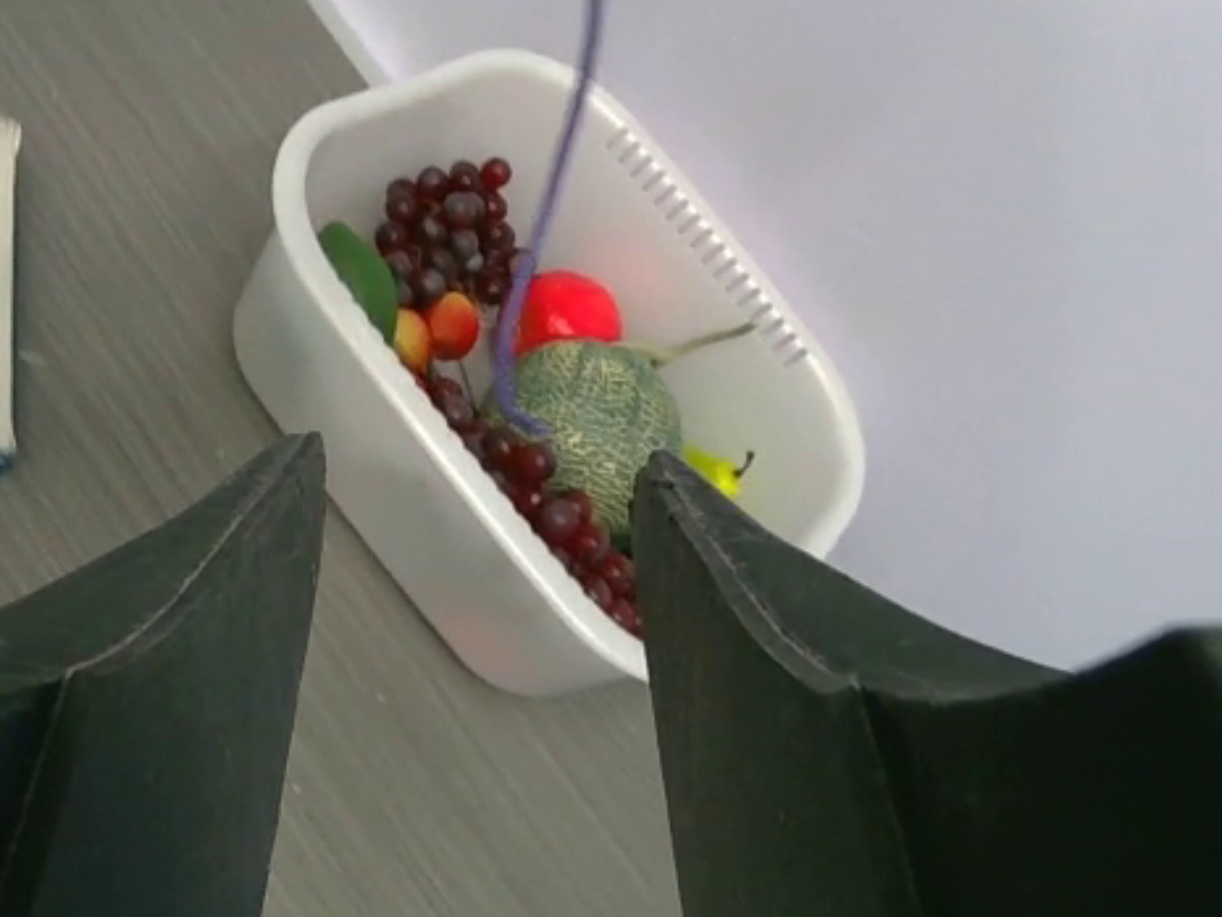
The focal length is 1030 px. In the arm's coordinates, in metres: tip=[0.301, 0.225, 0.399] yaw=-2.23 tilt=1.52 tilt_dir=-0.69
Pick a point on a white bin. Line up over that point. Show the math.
White bin: at (369, 421)
Where the gripper would land: (1, 865)
Error right in the image ~ 0.099 m
Error up in the image ~ 0.187 m
Image right, in the arm's axes = (cos(yaw), sin(yaw)) = (cos(-2.23), sin(-2.23)) = (-0.612, -0.790)
Image up, in the arm's axes = (-sin(yaw), cos(yaw)) = (0.790, -0.612)
Move = error right * image right + error up * image up = 0.099 * (-0.612, -0.790) + 0.187 * (0.790, -0.612) = (0.087, -0.193) m
Goal = tip + move = (0.301, 0.225) + (0.087, -0.193) = (0.388, 0.032) m
Distance to move = sqrt(0.087**2 + (-0.193)**2) = 0.212 m
Lined up to begin with (within 0.02 m)? 0.212 >= 0.02, so no
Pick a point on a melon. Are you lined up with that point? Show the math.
Melon: at (595, 416)
Where the gripper would land: (1, 865)
Error right in the image ~ 0.221 m
Error up in the image ~ 0.221 m
Image right, in the arm's axes = (cos(yaw), sin(yaw)) = (cos(-2.23), sin(-2.23)) = (-0.612, -0.790)
Image up, in the arm's axes = (-sin(yaw), cos(yaw)) = (0.790, -0.612)
Move = error right * image right + error up * image up = 0.221 * (-0.612, -0.790) + 0.221 * (0.790, -0.612) = (0.039, -0.310) m
Goal = tip + move = (0.301, 0.225) + (0.039, -0.310) = (0.340, -0.085) m
Distance to move = sqrt(0.039**2 + (-0.310)**2) = 0.312 m
Lined up (within 0.02 m)? 0.312 >= 0.02, so no
